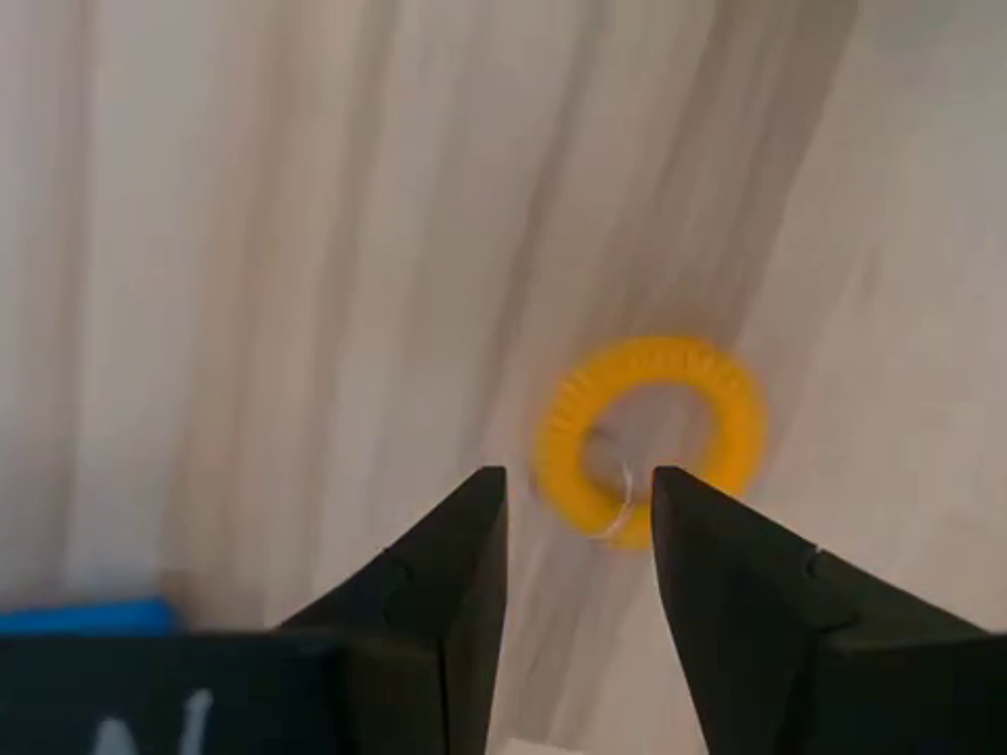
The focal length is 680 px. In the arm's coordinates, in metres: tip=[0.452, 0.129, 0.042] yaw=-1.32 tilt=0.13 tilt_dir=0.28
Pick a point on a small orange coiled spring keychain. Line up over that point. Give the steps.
Small orange coiled spring keychain: at (653, 359)
Spot straight below the gripper: (568, 425)
Error right in the image ≈ 0.019 m
Error up in the image ≈ 0.016 m
Image right, in the arm's axes = (cos(yaw), sin(yaw)) = (cos(-1.32), sin(-1.32)) = (0.248, -0.969)
Image up, in the arm's axes = (-sin(yaw), cos(yaw)) = (0.969, 0.248)
Move = error right · image right + error up · image up = 0.019 · (0.248, -0.969) + 0.016 · (0.969, 0.248) = (0.020, -0.014) m
Target = tip + move = (0.452, 0.129) + (0.020, -0.014) = (0.472, 0.115) m
Distance to move = √(0.020² + (-0.014)²) = 0.024 m
Lined up before the move (within 0.02 m)? 0.024 ≥ 0.02, so no
